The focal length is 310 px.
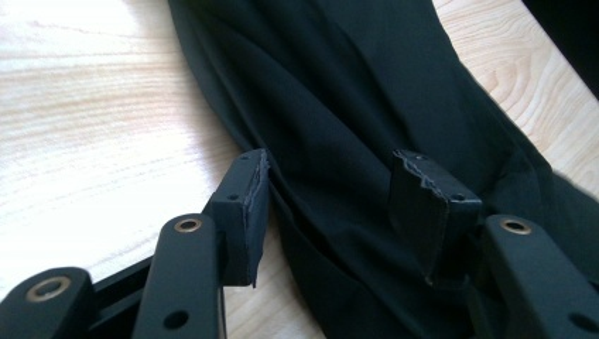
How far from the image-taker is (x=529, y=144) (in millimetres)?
249

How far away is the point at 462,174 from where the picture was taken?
213 mm

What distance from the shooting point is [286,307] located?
0.13 metres

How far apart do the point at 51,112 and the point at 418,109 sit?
0.649 ft

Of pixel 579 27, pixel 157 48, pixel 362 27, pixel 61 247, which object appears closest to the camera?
pixel 61 247

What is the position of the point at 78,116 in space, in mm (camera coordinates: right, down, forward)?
(-86, -21, 118)

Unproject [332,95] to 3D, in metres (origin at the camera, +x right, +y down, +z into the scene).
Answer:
(0.018, -0.041, 0.170)

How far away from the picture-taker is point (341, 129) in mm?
157

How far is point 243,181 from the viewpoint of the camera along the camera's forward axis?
8.3 centimetres

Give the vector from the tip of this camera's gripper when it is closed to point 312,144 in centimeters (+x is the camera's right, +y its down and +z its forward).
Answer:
(-0.4, -1.4, 3.3)

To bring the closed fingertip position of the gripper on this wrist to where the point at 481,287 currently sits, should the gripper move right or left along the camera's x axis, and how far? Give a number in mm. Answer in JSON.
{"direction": "right", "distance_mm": 31}

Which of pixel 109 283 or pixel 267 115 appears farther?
pixel 267 115

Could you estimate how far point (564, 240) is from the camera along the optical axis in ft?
0.74

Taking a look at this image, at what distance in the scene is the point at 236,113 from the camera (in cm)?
14.0

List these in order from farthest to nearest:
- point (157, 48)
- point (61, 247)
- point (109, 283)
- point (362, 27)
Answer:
1. point (362, 27)
2. point (157, 48)
3. point (61, 247)
4. point (109, 283)

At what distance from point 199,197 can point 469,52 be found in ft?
0.92

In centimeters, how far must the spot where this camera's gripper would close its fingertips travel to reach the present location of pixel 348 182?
4.1

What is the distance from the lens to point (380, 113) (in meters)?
0.19

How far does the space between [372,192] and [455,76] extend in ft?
0.50

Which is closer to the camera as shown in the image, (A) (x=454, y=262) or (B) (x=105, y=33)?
(A) (x=454, y=262)

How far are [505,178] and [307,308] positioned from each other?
0.19 metres

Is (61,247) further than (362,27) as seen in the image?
No

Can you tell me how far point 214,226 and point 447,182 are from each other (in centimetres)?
6.1

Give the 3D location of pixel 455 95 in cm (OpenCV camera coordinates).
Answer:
(12.0, -5.7, 23.5)

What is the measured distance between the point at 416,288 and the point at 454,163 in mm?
104

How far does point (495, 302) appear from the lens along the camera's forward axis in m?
0.07

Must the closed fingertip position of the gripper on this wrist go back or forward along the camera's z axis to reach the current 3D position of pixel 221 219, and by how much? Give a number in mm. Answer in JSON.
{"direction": "back", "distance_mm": 37}
